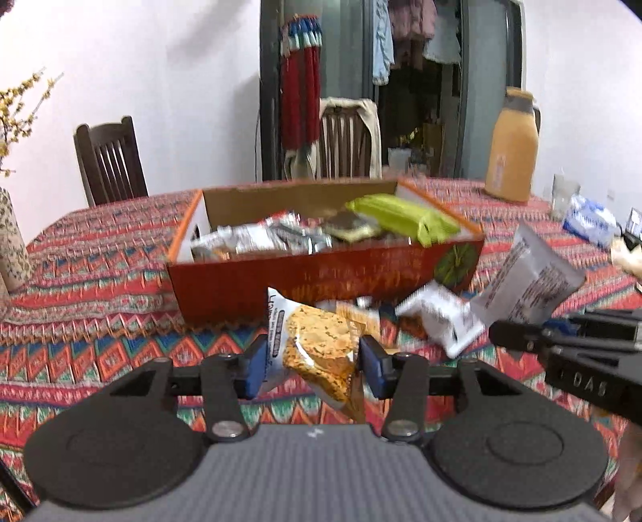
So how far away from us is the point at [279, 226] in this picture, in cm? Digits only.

39.0

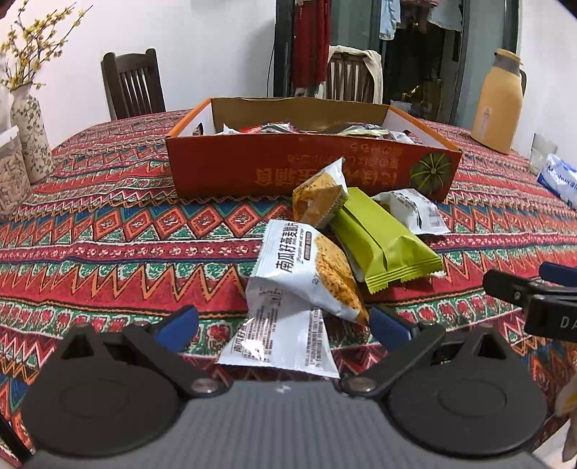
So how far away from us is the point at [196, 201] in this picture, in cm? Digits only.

28.0

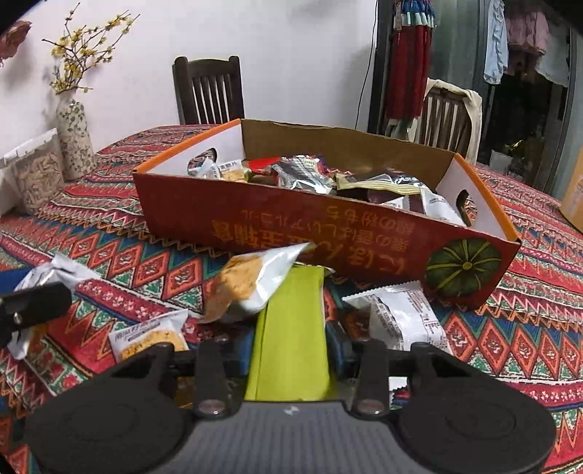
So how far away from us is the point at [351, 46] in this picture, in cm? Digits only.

135.6

